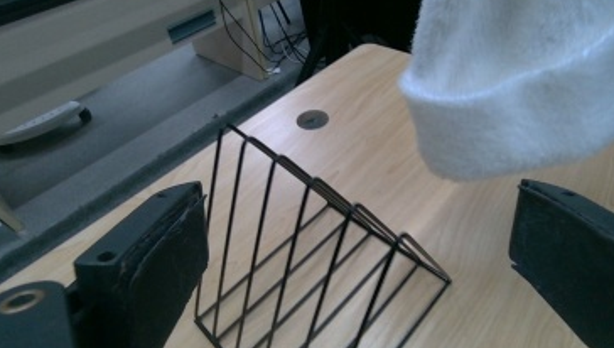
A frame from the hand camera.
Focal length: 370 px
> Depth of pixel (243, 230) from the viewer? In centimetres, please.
42.3 centimetres
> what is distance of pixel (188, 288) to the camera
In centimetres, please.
8.5 centimetres
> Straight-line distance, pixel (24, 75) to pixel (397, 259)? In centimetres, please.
127.4 centimetres
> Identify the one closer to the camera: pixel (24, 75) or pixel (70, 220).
Pixel (24, 75)
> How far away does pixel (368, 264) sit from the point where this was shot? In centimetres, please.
37.3 centimetres
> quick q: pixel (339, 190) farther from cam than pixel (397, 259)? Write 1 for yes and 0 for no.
1
